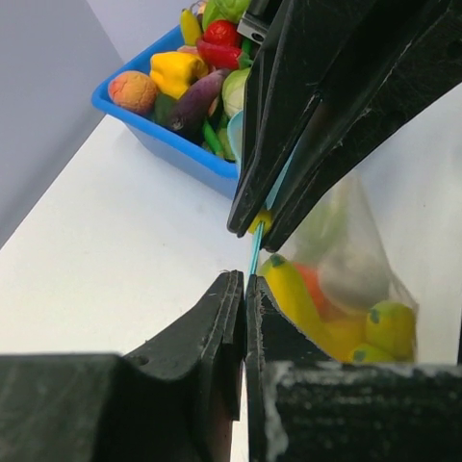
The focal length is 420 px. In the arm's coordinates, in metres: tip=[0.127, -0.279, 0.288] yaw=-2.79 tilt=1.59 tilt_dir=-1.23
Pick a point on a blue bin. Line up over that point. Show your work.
Blue bin: at (210, 163)
Where the gripper would land: (355, 457)
Error right in the image ≈ -0.101 m
Error up in the image ≈ 0.267 m
Image right, in the arm's axes = (cos(yaw), sin(yaw)) = (cos(-2.79), sin(-2.79)) = (-0.939, -0.344)
Image up, in the arm's axes = (-sin(yaw), cos(yaw)) = (0.344, -0.939)
Move = error right · image right + error up · image up = -0.101 · (-0.939, -0.344) + 0.267 · (0.344, -0.939) = (0.187, -0.216) m
New position = tip + move = (0.127, -0.279) + (0.187, -0.216) = (0.314, -0.495) m
Distance to move = √(0.187² + (-0.216)²) = 0.286 m
Lined up to begin with (within 0.02 m)? 0.286 ≥ 0.02, so no
